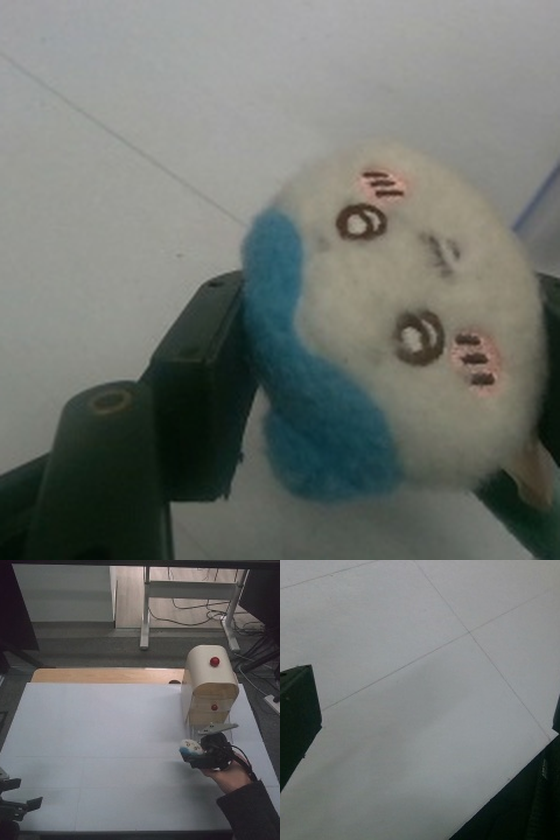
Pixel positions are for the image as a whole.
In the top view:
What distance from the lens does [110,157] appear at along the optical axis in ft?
0.735

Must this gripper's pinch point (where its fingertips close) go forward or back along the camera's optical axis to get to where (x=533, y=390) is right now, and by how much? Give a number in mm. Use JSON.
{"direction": "back", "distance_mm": 44}

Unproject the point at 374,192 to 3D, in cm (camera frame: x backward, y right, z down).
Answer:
(-6.9, 1.3, -1.2)

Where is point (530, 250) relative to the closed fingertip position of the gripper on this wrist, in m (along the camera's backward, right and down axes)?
(-0.065, 0.069, -0.017)

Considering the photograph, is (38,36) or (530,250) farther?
(38,36)

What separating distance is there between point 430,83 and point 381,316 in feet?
0.596

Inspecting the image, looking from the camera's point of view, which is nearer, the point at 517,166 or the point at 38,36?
the point at 517,166

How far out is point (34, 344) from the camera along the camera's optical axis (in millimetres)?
195

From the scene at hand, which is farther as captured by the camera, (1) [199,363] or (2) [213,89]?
(2) [213,89]

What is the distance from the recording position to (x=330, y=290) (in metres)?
0.066

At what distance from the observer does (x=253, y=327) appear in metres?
0.074

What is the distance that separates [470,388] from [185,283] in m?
0.145

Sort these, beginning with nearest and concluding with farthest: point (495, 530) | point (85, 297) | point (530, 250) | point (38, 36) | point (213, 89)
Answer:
point (495, 530) < point (530, 250) < point (85, 297) < point (213, 89) < point (38, 36)

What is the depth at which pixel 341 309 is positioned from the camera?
0.212ft

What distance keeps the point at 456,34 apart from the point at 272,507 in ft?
0.686

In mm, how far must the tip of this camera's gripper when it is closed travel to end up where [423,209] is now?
46

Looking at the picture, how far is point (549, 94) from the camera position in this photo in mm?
200

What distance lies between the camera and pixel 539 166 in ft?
0.616

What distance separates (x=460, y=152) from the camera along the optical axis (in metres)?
0.196

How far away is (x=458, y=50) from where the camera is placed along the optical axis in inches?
8.55

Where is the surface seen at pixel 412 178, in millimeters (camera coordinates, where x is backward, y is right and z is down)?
(-70, 19, -14)

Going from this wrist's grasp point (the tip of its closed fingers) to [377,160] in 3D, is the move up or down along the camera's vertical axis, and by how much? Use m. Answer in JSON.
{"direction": "up", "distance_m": 0.024}

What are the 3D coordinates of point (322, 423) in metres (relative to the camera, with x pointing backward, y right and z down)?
(-0.066, 0.006, 0.019)

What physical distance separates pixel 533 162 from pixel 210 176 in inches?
5.08

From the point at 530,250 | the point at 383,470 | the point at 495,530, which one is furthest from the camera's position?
the point at 530,250

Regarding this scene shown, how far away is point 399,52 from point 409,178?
0.586 ft
